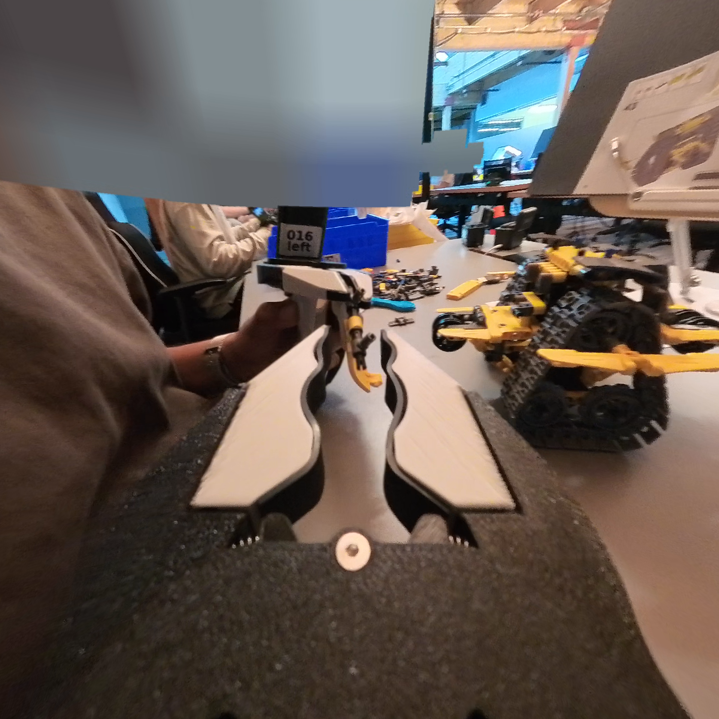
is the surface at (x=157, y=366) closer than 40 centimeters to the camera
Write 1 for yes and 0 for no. 1
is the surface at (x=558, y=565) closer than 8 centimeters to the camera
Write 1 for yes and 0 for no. 1
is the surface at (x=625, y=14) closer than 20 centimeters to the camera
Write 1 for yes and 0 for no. 0
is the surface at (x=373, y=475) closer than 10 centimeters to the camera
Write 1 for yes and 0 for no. 0
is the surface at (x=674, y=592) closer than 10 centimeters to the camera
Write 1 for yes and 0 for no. 0
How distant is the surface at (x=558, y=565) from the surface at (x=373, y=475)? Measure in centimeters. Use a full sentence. As the crow flies, the surface at (x=373, y=475) to the surface at (x=558, y=565) is 17.5 centimeters.
